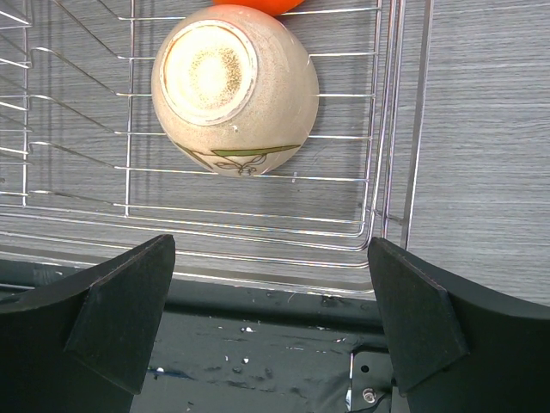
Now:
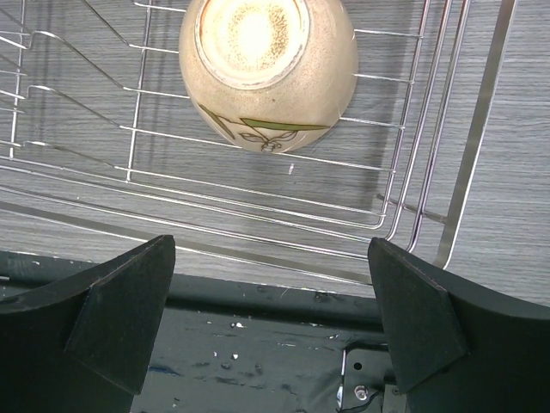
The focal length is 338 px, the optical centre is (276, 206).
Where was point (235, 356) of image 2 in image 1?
[246, 360]
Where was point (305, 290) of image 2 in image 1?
[311, 294]
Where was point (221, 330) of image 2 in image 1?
[232, 335]
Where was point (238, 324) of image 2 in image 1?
[248, 329]
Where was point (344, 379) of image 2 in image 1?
[352, 382]
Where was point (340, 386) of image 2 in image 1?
[349, 390]
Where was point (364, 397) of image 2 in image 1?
[372, 400]
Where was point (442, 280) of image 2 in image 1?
on the gripper
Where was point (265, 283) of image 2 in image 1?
[272, 288]
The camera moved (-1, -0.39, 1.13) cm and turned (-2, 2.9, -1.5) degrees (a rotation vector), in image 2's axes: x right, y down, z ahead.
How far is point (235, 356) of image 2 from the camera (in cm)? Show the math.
Match in image 1: (246, 360)
Lens distortion: small
Without the rotation = (246, 360) rotated by (2, -2.9, 1.5) degrees = (225, 346)
Shift in x = 225 − 235 = -10 px
Pixels from centre = 225 − 276 = -51 px
Depth = (focal length × move right − pixels from centre × move ahead) / shift = (338 × (-1) − (-51) × 1.13) / (-10) = (-338 − (-57.63)) / (-10) = -280.37 / (-10) = 28.0 cm
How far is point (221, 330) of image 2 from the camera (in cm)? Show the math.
Match in image 1: (232, 335)
Lens distortion: small
Without the rotation = (232, 335) rotated by (2, -2.9, 1.5) degrees = (212, 321)
Shift in x = 212 − 221 = -9 px, too small to triangulate
Depth ≈ 28.6 cm
